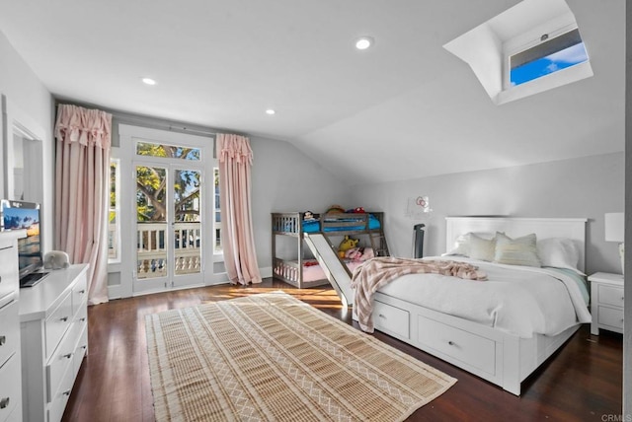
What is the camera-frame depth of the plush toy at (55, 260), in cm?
226.4
